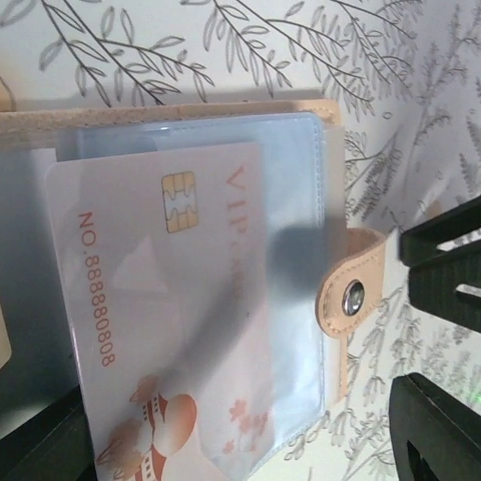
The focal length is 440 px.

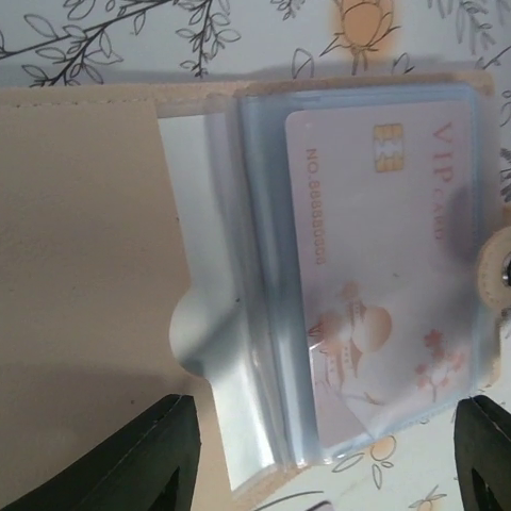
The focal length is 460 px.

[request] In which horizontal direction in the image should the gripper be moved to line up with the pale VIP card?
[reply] Right.
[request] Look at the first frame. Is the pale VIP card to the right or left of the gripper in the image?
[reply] Left.
